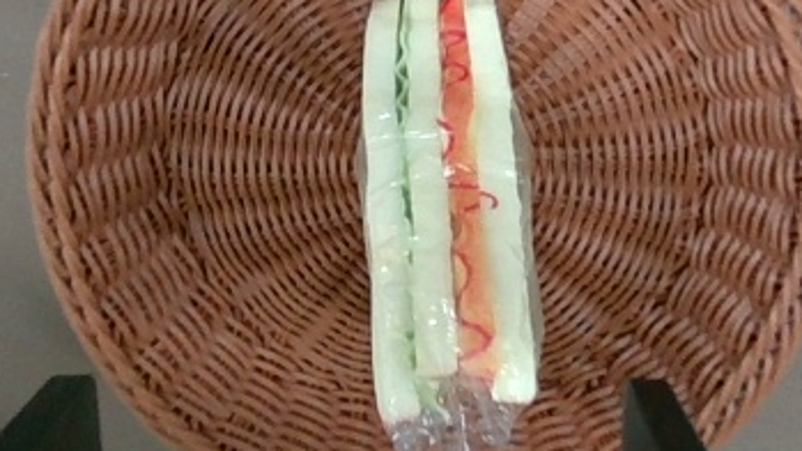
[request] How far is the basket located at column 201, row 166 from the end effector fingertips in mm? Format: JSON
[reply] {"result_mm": 222}
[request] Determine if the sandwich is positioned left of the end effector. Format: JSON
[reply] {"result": false}
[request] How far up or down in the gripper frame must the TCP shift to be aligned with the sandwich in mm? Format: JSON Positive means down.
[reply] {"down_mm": -4}
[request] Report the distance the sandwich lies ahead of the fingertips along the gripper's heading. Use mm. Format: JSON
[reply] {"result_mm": 116}
